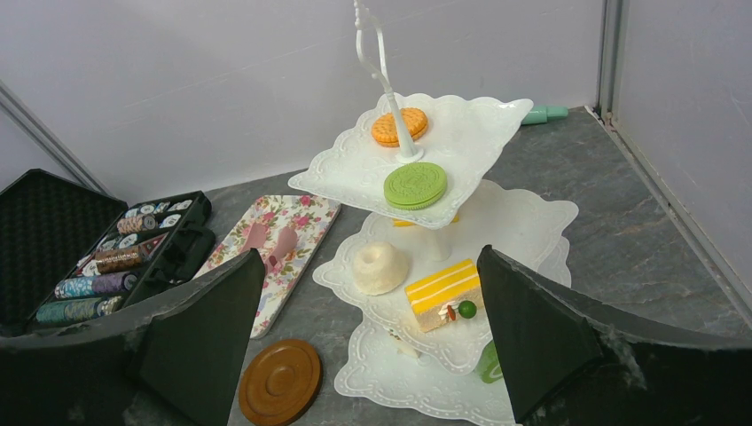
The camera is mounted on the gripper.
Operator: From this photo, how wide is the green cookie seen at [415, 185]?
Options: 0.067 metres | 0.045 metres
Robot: 0.045 metres
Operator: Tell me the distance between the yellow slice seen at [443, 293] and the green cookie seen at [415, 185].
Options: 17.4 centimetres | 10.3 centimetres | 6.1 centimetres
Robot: 10.3 centimetres
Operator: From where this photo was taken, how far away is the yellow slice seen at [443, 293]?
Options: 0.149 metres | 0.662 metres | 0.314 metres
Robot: 0.314 metres
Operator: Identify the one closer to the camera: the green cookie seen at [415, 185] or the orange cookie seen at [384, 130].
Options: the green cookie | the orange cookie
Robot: the green cookie
